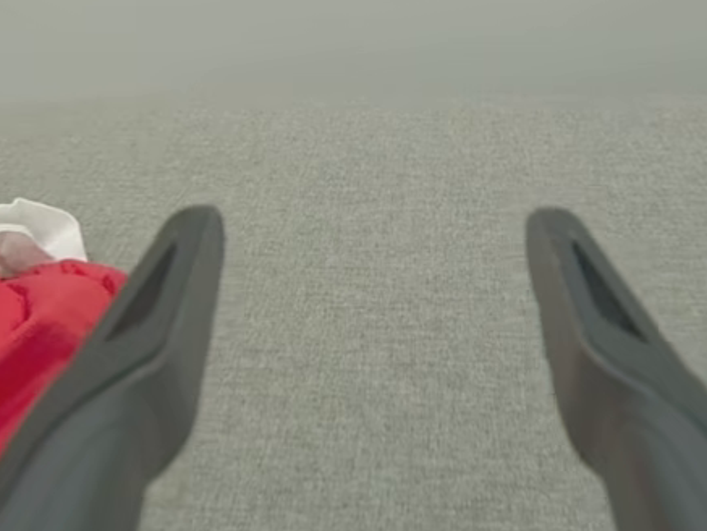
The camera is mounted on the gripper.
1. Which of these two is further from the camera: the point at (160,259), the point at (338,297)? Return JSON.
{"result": "point at (338,297)"}
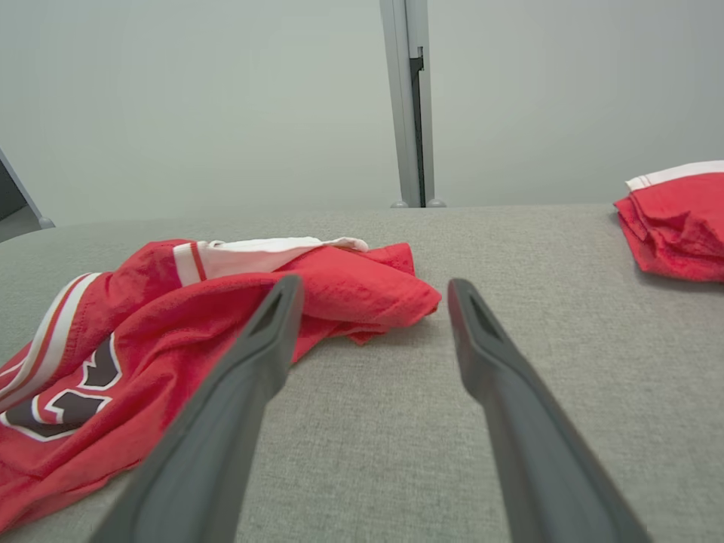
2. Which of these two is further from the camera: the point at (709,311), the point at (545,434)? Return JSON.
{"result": "point at (709,311)"}
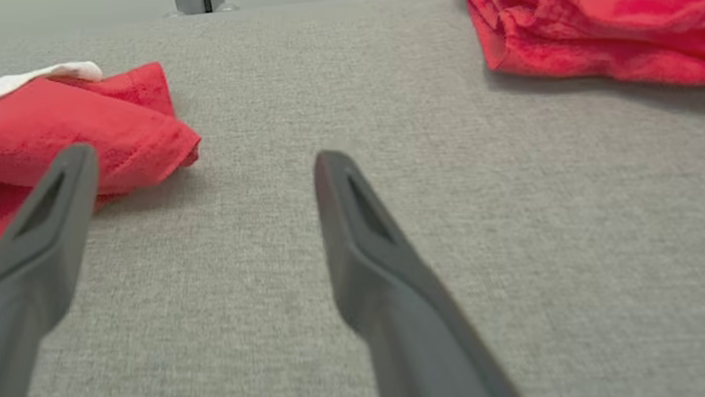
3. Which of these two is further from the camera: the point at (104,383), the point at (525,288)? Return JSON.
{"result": "point at (525,288)"}
